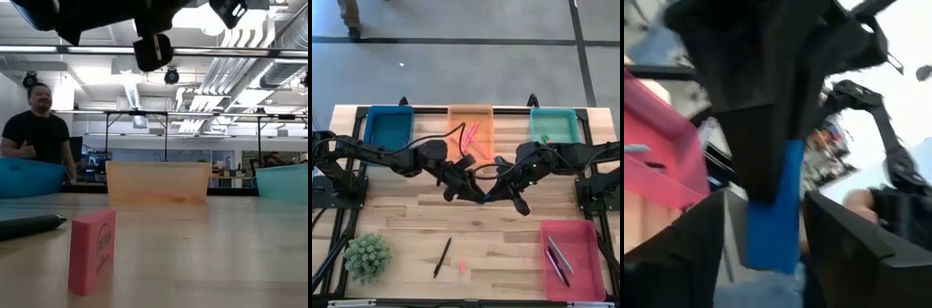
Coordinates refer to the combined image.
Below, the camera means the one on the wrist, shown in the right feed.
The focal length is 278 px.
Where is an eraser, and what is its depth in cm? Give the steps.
Position in the image: (774, 205)
Edge pixels: (748, 204), (798, 207)
Size in pixels = sqrt((798 - 748)**2 + (207 - 204)**2) = 50 px
Actual size ~ 2.0 cm
Depth = focal length * actual size / size in pixels = 278 * 2.0 / 50 = 11.1 cm
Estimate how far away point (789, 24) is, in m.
0.100
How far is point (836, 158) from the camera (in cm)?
336.8
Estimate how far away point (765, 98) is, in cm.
10.0
